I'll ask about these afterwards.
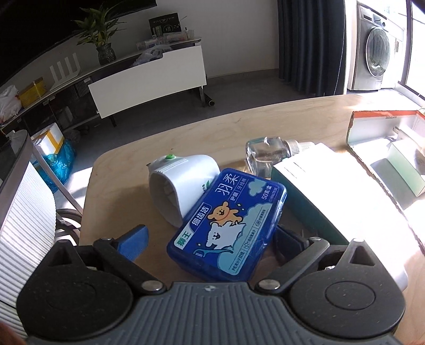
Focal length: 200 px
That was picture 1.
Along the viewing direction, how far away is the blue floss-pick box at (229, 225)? From the viewpoint of this photo, the blue floss-pick box at (229, 225) is 5.1 inches away.
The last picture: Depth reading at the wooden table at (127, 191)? In camera coordinates, the wooden table at (127, 191) has a depth of 8.3 inches.
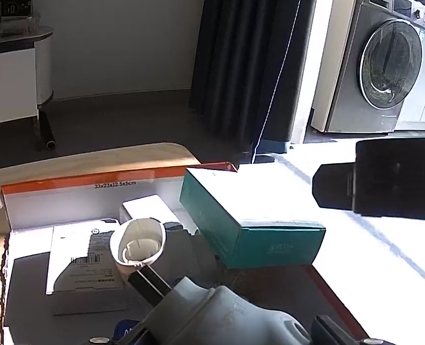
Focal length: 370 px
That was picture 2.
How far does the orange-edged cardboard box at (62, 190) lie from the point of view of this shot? From the lens, the orange-edged cardboard box at (62, 190) is about 12.3 inches away.
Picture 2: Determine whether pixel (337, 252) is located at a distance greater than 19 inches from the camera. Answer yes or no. Yes
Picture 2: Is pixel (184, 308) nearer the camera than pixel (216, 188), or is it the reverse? Between pixel (184, 308) and pixel (216, 188), the one that comes first in depth is pixel (184, 308).
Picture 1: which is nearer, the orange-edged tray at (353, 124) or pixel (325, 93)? Of the orange-edged tray at (353, 124) and pixel (325, 93), the shallower in depth is the orange-edged tray at (353, 124).
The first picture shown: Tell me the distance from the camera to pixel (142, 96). The range from the camera to pixel (142, 96) is 35.7 inches.
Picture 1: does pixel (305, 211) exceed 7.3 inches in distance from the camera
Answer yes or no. No
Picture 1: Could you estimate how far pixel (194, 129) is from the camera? Relative to the camera, pixel (194, 129) sits at a depth of 11.1 inches.
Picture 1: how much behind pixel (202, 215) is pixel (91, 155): The depth offset of pixel (91, 155) relative to pixel (202, 215) is 33.1 inches.
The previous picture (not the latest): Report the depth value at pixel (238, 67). Measured from the camera, pixel (238, 67) is 54.0 inches away.
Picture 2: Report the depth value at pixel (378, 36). Judging by eye, pixel (378, 36) is 61.0 inches from the camera.
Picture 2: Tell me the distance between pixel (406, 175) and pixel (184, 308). Going straight from pixel (406, 175) to pixel (184, 308) covers 3.3 inches.
